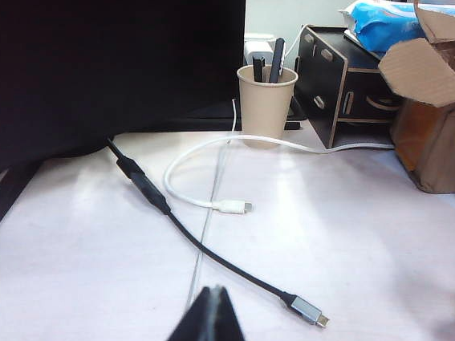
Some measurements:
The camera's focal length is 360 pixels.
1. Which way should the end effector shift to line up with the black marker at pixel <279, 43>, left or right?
right
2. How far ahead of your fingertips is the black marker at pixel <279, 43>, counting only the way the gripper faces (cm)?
41.0
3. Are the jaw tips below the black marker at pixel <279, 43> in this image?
yes
